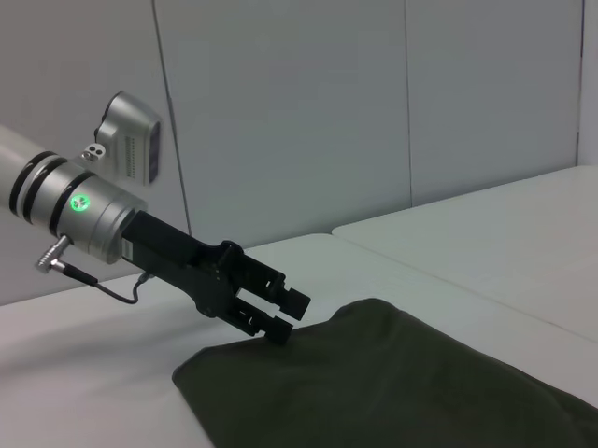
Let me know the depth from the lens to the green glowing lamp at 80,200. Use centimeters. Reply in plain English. The green glowing lamp at 80,200 has a depth from the camera of 45.4 cm.
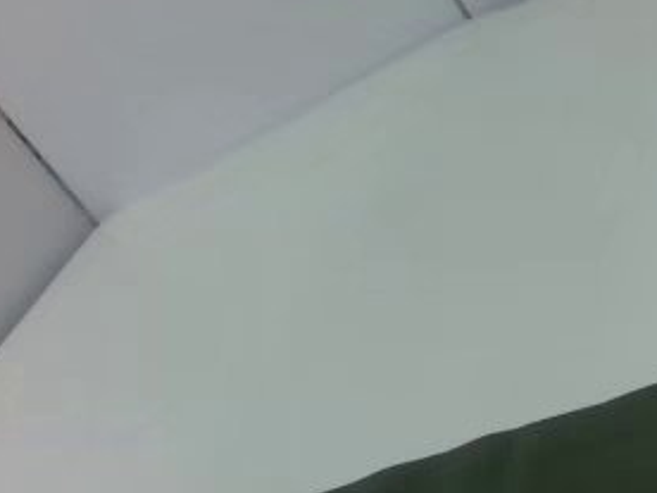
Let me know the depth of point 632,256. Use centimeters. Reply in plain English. Point 632,256 has a depth from the camera of 58.1 cm.
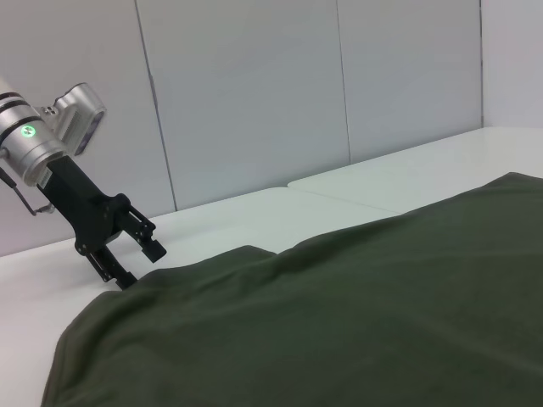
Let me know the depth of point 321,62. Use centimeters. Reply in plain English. Point 321,62 has a depth from the camera of 100.1 cm.
